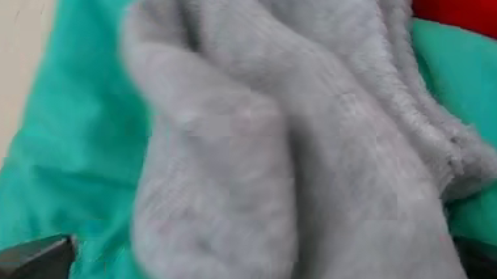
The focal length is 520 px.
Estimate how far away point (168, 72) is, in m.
0.091
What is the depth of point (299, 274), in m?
0.079
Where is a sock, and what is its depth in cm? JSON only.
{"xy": [289, 218], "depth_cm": 7.7}
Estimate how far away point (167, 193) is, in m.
0.088
